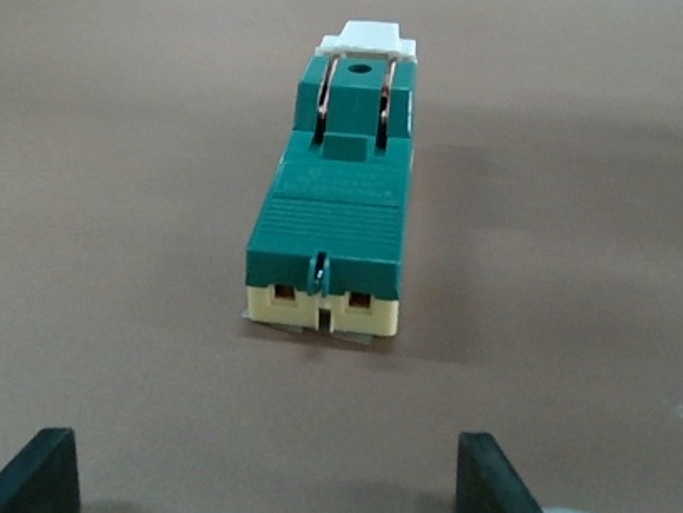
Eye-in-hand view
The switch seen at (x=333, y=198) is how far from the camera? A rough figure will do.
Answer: 20 centimeters.
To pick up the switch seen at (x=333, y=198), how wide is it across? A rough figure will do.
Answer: 4 centimeters.
